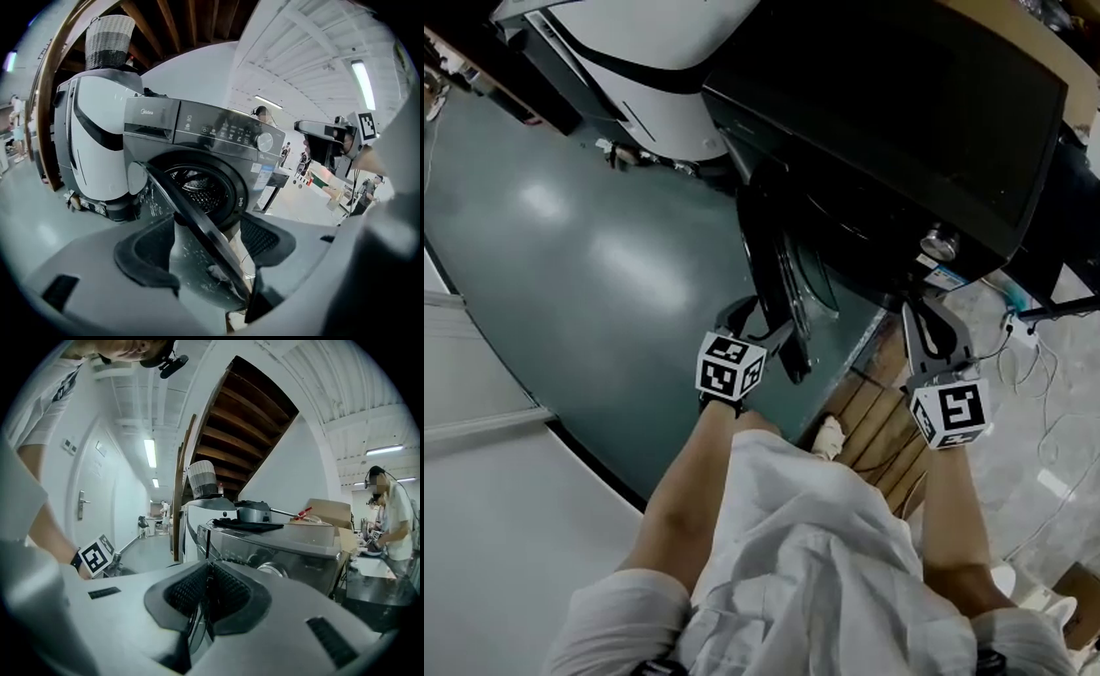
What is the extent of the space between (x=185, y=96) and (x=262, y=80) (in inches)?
95.73

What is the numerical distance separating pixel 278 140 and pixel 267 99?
416.8 cm

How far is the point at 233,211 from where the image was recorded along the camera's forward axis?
1.440 ft

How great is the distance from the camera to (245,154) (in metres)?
0.324

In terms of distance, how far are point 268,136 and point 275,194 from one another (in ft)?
3.422

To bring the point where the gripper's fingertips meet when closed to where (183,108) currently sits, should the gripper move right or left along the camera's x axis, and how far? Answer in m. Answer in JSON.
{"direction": "left", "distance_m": 0.084}

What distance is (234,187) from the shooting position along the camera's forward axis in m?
0.387

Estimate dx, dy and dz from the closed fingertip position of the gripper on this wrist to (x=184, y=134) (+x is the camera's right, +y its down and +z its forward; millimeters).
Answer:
(-85, -151, 180)

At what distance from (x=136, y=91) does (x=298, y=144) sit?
6.618 metres

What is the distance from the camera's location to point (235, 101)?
4.298 meters

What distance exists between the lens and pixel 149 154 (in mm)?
309

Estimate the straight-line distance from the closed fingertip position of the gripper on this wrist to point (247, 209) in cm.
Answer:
39.5

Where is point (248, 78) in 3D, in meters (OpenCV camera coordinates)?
(1.171, -2.634, 2.218)

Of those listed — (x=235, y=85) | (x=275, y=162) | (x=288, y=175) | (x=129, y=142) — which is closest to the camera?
(x=129, y=142)

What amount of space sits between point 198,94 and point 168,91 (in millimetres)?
489

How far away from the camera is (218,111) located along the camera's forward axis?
27.2 cm

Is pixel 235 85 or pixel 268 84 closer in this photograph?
pixel 268 84

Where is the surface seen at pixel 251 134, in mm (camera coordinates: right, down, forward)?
(137, -108, 303)

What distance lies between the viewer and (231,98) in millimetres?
4170

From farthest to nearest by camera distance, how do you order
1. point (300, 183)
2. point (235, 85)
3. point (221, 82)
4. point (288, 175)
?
point (235, 85) > point (300, 183) > point (221, 82) > point (288, 175)

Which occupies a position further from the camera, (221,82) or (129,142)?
(221,82)

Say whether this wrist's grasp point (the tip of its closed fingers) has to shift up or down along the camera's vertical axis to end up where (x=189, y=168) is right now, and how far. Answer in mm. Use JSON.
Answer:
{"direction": "up", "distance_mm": 46}

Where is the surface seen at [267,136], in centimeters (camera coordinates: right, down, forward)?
(19.3, -10.0, 29.4)

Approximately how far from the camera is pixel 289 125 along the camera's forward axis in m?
4.714

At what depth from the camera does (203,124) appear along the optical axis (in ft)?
0.928

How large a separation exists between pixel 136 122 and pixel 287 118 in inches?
245.59

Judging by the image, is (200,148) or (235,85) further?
(235,85)
